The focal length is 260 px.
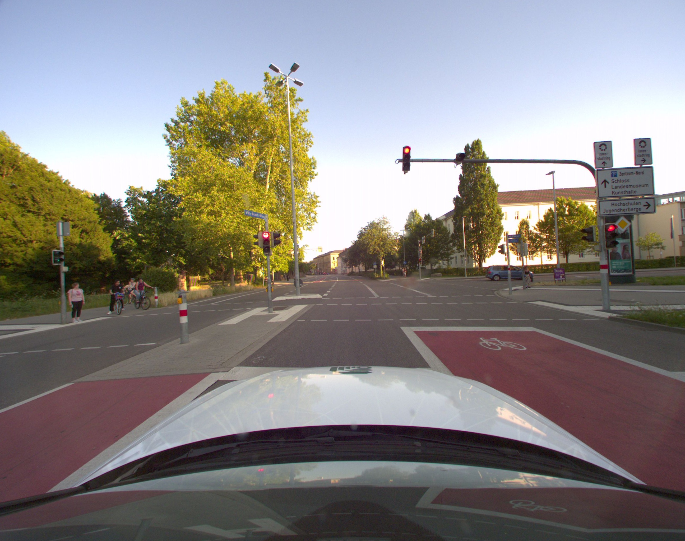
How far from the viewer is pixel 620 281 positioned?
55.0 feet

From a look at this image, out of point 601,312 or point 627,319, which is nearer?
point 627,319

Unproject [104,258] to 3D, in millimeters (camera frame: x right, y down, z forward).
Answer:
(-28160, -1161, 29721)

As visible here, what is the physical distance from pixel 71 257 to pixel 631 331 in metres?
39.9

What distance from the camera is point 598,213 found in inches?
348

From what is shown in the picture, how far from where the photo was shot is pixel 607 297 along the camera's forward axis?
1134 cm

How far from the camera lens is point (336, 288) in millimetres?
23713

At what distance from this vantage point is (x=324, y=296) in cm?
1632

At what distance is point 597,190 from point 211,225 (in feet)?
92.2

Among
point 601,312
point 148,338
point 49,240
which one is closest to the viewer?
point 148,338

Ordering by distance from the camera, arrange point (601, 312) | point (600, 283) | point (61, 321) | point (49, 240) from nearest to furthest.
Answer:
1. point (601, 312)
2. point (61, 321)
3. point (600, 283)
4. point (49, 240)

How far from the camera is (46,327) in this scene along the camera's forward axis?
33.9 ft

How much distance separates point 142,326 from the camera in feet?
30.1

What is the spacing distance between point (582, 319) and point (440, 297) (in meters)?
7.09

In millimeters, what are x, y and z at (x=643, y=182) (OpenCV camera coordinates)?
(10174, -2929, 8815)

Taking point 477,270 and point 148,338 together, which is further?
point 477,270

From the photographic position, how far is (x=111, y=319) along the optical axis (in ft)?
39.5

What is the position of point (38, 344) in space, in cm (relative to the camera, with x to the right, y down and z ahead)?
(-858, 208, 711)

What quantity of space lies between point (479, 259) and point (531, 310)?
35.2 m

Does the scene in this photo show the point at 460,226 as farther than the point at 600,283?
Yes

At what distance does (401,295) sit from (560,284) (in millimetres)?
12667

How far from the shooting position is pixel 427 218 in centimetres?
4743

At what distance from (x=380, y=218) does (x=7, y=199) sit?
4376cm
